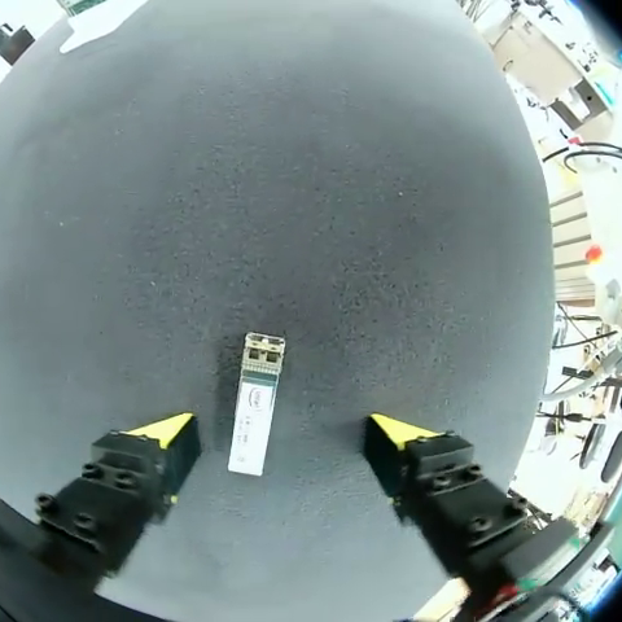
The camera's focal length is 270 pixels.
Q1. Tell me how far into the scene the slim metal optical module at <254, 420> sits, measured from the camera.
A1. About 0.093 m.

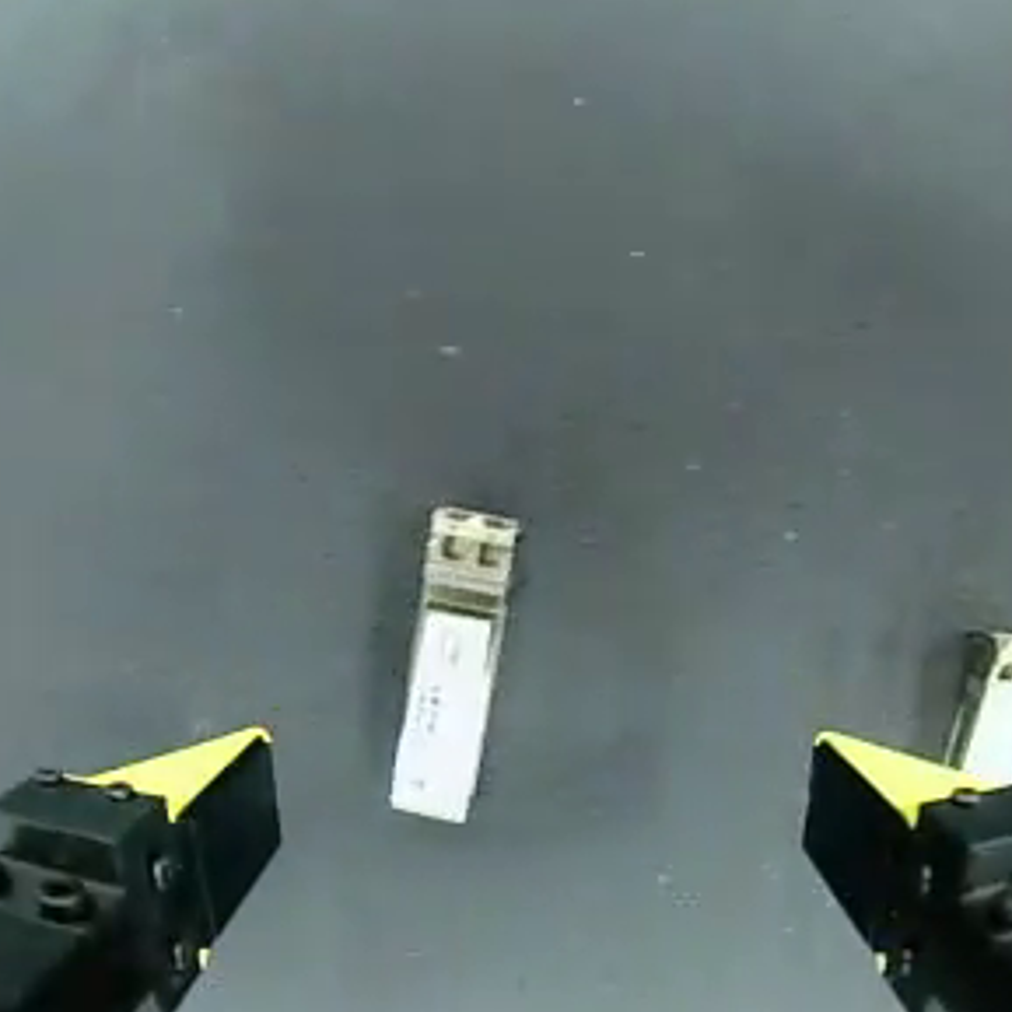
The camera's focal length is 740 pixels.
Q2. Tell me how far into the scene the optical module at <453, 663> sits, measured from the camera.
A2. About 0.120 m.

